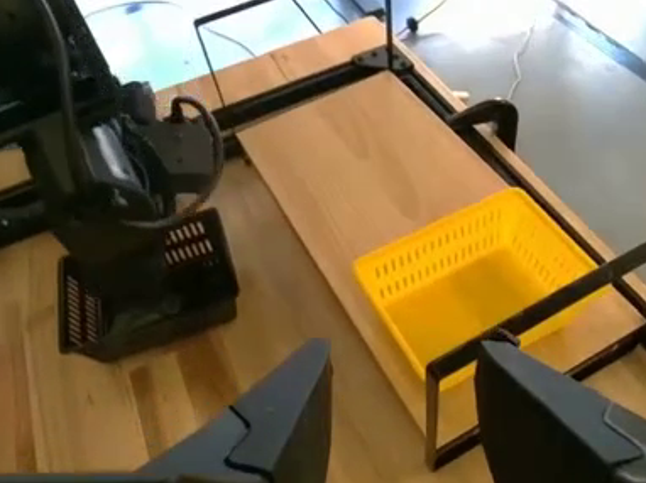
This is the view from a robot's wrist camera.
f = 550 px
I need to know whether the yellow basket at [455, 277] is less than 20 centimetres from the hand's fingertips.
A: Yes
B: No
B: No

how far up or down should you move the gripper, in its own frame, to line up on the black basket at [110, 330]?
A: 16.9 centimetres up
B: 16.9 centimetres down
B: 16.9 centimetres down

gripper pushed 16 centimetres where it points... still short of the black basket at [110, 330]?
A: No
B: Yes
B: Yes

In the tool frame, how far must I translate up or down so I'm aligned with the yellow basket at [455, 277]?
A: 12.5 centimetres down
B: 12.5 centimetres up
A: 12.5 centimetres down

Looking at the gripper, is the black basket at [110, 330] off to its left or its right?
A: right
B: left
B: left

